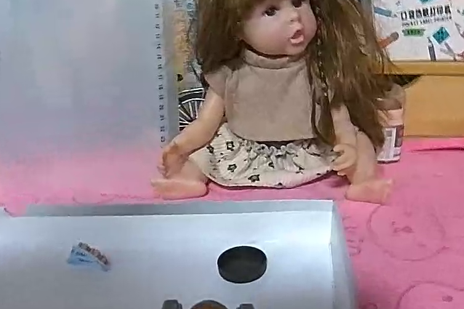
Input: For a narrow frame that holds only half the photo, left or right, which half should go in so the blue hair clip is excluded?
Output: right
Input: From the camera, which is not to the left of the other, the black round disc or the blue hair clip?
Output: the black round disc
